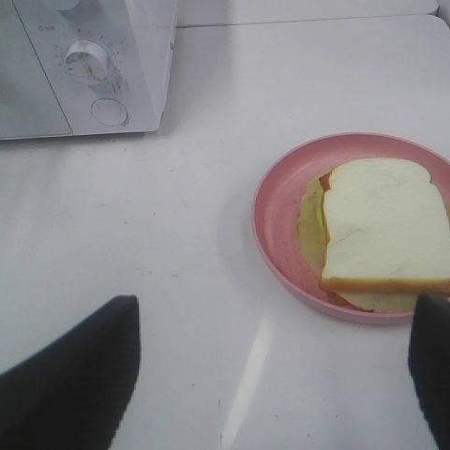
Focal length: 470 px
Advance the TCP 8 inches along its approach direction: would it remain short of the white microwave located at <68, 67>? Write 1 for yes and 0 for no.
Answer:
1
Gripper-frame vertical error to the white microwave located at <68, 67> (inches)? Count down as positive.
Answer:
-1.5
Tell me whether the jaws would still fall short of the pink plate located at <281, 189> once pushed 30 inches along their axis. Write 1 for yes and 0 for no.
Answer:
0
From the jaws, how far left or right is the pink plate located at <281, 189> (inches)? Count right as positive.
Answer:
0.5
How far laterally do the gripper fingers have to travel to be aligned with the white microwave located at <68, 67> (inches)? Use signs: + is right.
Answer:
-7.1
